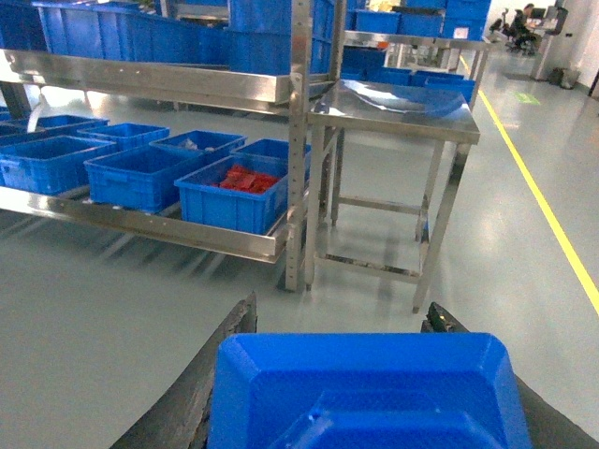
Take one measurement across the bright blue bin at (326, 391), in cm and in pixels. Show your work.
Physical span ≈ 5.2 cm
Endpoints: (213, 391), (517, 391)
Span in the image = 517 - 213 = 304 px
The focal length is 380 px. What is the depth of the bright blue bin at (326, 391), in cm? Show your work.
Distance from the camera = focal length × physical span / span in the image = 380 × 5.2 / 304 = 6.5 cm
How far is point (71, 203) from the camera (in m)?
1.510
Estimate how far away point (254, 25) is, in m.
1.489
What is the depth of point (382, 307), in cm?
160.8
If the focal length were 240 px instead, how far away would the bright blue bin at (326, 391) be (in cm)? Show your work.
Distance from the camera = focal length × physical span / span in the image = 240 × 5.2 / 304 = 4.1 cm
